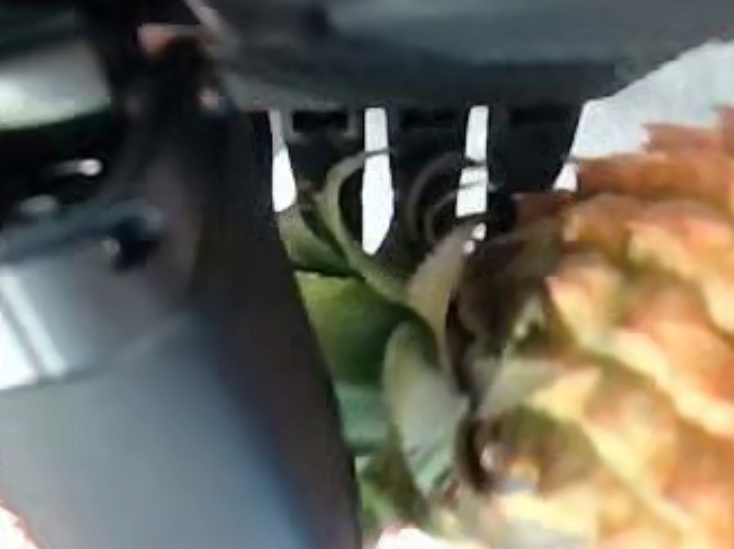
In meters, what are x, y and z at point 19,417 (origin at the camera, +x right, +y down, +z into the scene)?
(-0.029, 0.012, 0.055)

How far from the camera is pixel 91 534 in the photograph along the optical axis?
64 millimetres

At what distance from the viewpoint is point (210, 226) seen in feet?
0.184

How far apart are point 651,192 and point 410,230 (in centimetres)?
4.3

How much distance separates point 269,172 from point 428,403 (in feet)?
0.175

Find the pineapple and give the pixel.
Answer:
(721,367)

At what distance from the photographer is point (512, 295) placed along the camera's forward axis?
11.4cm

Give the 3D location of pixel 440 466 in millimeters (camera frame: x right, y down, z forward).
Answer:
(12, 31, 108)

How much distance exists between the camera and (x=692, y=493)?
0.105 metres

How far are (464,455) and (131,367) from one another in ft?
0.225

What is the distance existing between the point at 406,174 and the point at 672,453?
64mm

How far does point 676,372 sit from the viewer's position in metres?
0.107

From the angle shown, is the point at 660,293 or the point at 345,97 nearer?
the point at 345,97

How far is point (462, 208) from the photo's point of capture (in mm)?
130

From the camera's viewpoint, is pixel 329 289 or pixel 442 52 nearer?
pixel 442 52

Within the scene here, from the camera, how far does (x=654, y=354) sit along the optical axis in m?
0.108

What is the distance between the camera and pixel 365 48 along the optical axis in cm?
5.8
